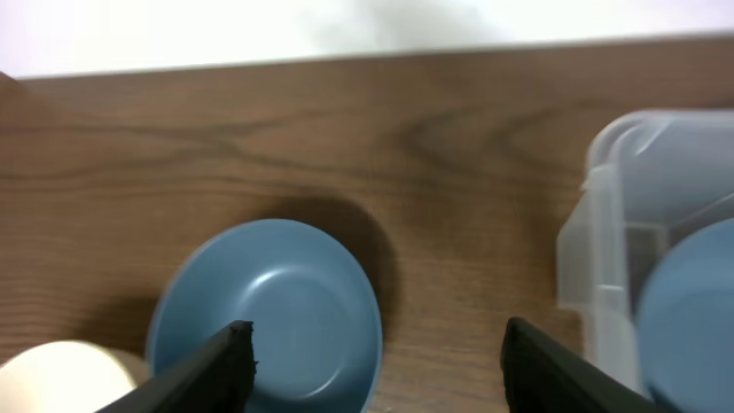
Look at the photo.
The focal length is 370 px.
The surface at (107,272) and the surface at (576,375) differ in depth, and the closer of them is the surface at (576,375).
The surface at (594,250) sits 170 millimeters from the camera.
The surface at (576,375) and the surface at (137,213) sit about 424 millimeters from each other.
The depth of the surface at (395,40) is 367 millimeters.
